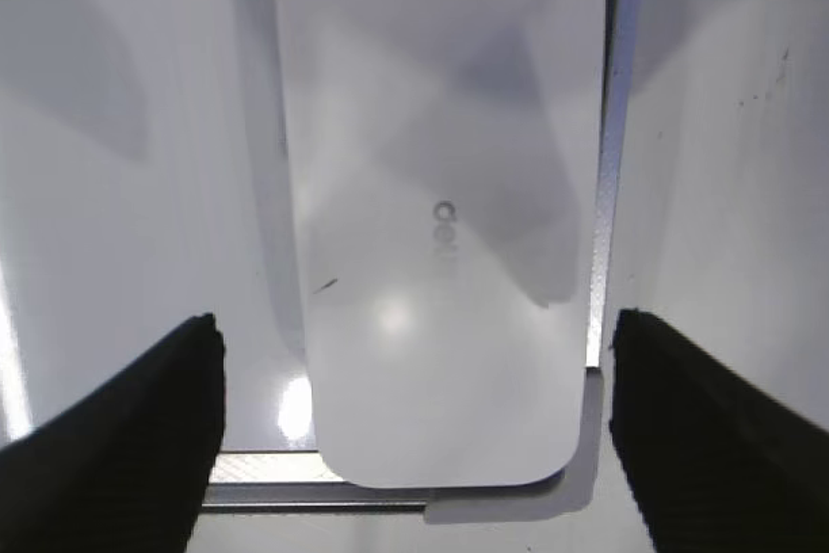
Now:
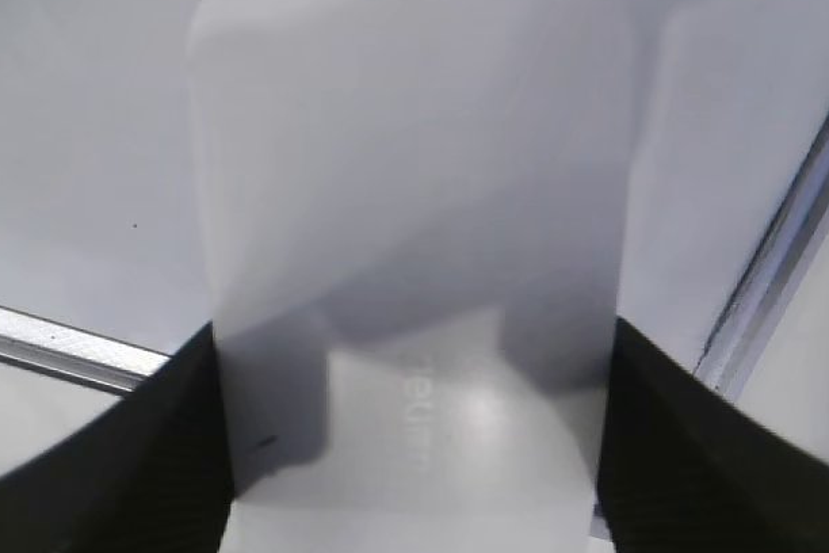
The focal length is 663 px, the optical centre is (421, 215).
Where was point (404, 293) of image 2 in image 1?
out of view
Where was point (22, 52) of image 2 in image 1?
out of view
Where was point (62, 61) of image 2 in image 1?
out of view
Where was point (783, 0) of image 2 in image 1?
out of view
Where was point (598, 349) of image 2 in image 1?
on the gripper
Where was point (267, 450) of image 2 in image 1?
moved
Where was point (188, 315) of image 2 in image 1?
out of view
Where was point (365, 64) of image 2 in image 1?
out of view
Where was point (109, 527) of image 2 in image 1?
on the gripper
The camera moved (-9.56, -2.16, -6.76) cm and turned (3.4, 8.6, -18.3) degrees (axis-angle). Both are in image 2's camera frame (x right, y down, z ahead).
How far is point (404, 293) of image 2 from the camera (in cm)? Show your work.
Same point in image 1: out of view, so can't triangulate
Depth ≈ 10.3 cm
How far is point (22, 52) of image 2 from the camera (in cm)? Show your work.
Same point in image 1: out of view, so can't triangulate
Depth ≈ 21.2 cm
